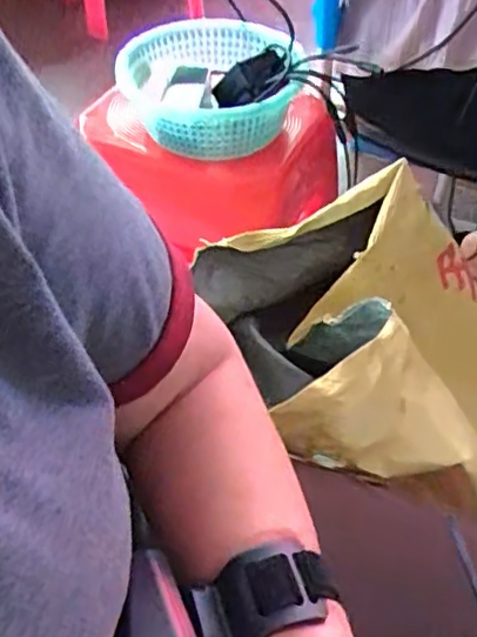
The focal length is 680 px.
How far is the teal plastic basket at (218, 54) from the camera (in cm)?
91.6
